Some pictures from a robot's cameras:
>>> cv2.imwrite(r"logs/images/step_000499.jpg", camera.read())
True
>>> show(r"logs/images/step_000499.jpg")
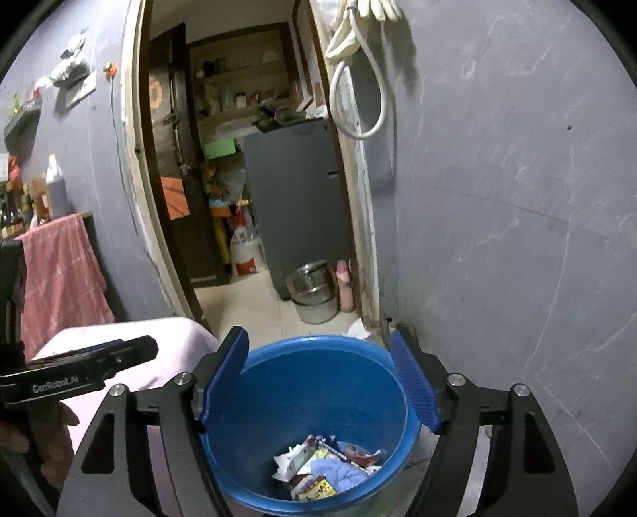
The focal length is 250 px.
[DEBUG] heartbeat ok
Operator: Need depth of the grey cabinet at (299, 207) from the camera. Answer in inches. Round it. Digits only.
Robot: 44
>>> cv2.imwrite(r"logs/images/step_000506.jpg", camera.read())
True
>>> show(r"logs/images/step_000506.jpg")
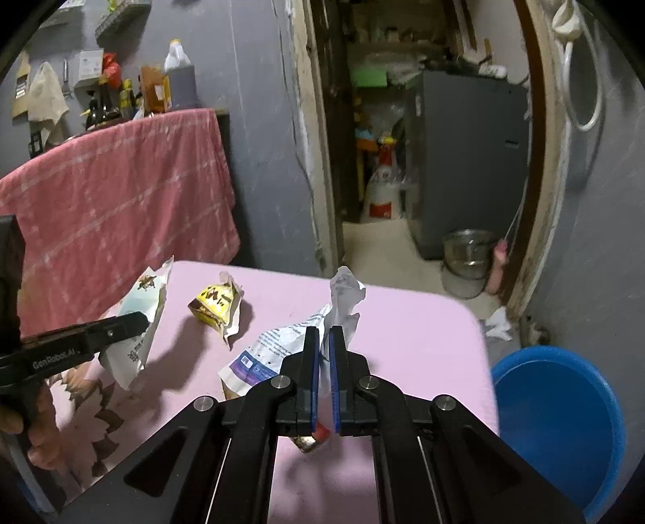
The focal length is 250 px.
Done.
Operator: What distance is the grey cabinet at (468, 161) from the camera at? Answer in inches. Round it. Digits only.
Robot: 31
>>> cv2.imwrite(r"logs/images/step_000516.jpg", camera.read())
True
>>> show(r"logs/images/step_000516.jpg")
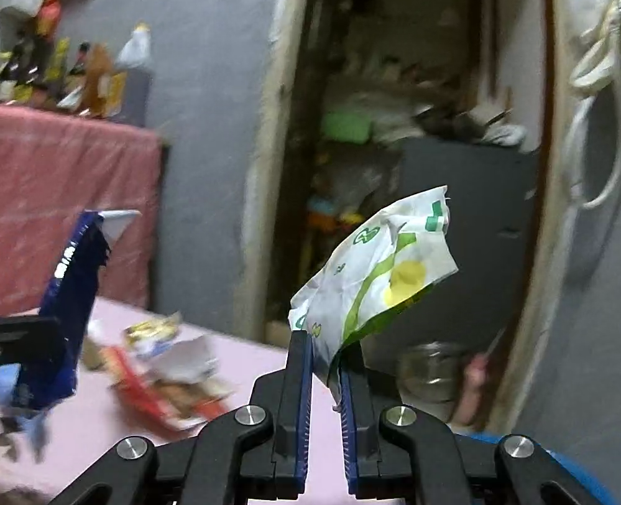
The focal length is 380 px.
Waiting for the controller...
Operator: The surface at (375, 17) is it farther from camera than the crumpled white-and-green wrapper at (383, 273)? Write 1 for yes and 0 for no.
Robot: 1
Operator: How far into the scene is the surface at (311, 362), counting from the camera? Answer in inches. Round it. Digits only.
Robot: 4
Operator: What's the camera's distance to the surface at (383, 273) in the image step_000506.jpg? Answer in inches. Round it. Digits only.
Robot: 42
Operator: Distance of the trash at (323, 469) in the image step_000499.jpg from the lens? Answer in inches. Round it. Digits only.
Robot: 13
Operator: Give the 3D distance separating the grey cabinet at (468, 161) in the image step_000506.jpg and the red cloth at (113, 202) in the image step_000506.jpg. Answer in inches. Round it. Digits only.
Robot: 43
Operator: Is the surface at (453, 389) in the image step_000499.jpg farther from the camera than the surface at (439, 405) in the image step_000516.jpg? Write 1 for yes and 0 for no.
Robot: 0
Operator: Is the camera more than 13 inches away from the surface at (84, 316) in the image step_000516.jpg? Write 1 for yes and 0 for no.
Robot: 0
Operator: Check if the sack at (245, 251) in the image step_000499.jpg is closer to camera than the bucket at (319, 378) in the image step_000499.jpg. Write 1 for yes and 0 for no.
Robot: 0
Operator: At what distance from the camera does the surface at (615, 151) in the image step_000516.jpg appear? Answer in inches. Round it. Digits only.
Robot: 26
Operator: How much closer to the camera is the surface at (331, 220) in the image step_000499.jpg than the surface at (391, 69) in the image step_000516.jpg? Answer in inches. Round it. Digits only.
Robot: 30
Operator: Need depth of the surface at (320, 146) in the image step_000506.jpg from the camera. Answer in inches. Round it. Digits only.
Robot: 23
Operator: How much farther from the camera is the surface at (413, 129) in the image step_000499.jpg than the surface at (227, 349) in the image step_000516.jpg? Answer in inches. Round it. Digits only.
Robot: 5
